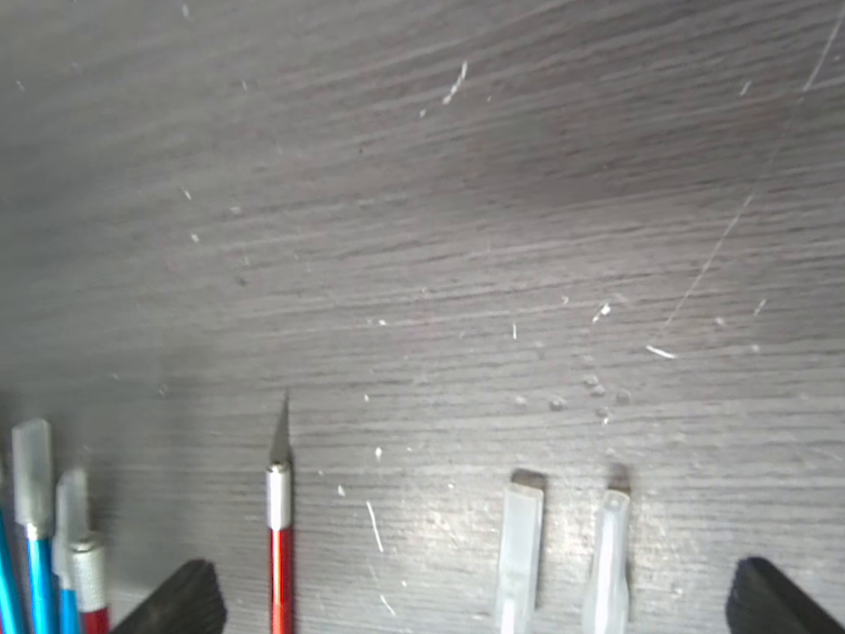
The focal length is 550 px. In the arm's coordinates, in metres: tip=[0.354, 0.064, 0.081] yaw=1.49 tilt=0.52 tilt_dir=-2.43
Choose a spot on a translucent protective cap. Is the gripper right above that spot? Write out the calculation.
Translucent protective cap: at (604, 621)
Where the gripper would land: (582, 432)
Error right in the image ≈ 0.010 m
Error up in the image ≈ -0.046 m
Image right, in the arm's axes = (cos(yaw), sin(yaw)) = (cos(1.49), sin(1.49)) = (0.081, 0.997)
Image up, in the arm's axes = (-sin(yaw), cos(yaw)) = (-0.997, 0.081)
Move = error right · image right + error up · image up = 0.010 · (0.081, 0.997) + (-0.046) · (-0.997, 0.081) = (0.047, 0.006) m
New position = tip + move = (0.354, 0.064) + (0.047, 0.006) = (0.401, 0.070) m
Distance to move = √(0.047² + 0.006²) = 0.047 m
Lined up (within 0.02 m)? 0.047 ≥ 0.02, so no
